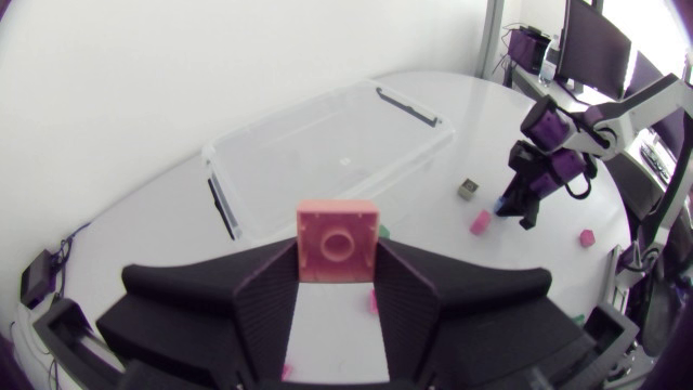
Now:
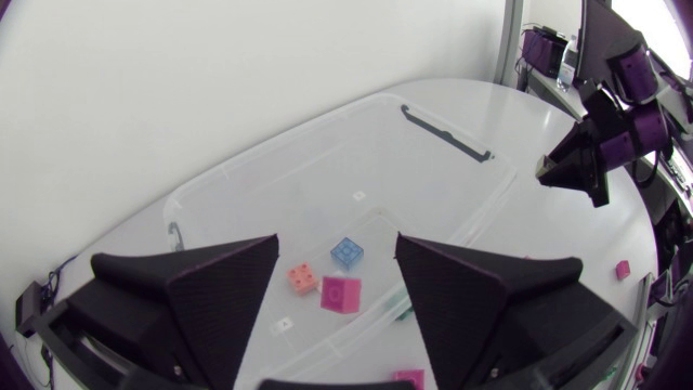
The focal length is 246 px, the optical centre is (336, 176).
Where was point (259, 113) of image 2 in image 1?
[264, 95]
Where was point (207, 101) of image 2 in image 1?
[221, 83]
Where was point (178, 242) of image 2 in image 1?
[212, 174]
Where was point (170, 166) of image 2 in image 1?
[186, 138]
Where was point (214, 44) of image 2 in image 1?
[230, 37]
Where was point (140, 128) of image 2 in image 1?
[163, 103]
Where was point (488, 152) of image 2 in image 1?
[436, 118]
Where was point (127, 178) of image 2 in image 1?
[147, 147]
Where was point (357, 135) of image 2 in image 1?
[343, 109]
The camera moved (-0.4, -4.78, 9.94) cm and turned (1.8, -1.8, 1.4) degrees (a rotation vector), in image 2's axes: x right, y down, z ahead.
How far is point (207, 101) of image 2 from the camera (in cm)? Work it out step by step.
Same point in image 1: (221, 83)
Lens distortion: too large to triangulate
Estimated depth ≈ 42.1 cm
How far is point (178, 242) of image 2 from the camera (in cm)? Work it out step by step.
Same point in image 1: (212, 174)
Lens distortion: too large to triangulate
Estimated depth ≈ 16.9 cm
